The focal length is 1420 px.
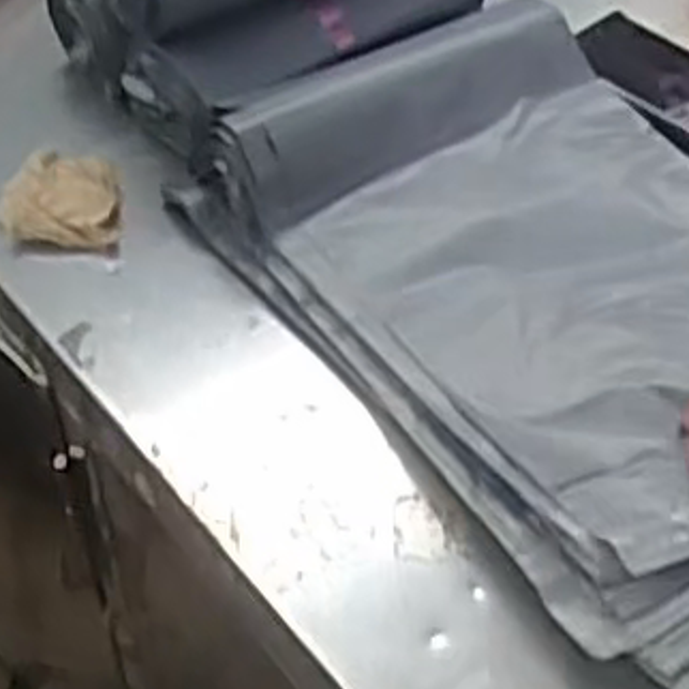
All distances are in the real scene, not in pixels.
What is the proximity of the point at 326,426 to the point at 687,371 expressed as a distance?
0.187 metres

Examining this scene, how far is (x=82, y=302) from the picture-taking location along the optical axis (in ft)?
2.732

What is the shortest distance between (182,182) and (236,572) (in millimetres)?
276

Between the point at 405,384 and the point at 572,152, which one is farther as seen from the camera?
the point at 572,152

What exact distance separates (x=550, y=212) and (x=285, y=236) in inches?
6.07

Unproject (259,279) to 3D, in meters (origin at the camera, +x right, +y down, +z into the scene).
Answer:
(-0.049, -0.038, 0.819)

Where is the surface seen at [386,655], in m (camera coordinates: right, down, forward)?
(0.018, 0.140, 0.664)

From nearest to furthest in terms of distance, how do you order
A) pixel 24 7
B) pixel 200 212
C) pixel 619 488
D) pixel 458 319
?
pixel 619 488 → pixel 458 319 → pixel 200 212 → pixel 24 7

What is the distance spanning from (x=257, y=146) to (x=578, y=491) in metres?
0.272

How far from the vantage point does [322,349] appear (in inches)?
30.82

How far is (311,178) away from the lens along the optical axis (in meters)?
0.821

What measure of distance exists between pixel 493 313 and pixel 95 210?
0.257 metres

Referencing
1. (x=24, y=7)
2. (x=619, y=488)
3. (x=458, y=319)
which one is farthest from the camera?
(x=24, y=7)

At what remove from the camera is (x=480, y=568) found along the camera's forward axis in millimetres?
689

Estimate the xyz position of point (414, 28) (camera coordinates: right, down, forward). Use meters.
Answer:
(0.046, -0.206, 0.917)

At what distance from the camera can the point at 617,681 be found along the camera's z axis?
0.651 m

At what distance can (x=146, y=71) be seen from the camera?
35.29 inches

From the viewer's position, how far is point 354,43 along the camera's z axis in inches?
35.67

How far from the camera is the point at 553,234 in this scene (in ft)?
2.644

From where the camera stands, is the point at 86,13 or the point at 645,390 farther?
the point at 86,13

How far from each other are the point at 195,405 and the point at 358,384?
3.44 inches

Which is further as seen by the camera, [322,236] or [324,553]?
[322,236]

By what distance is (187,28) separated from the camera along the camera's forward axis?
0.864 m
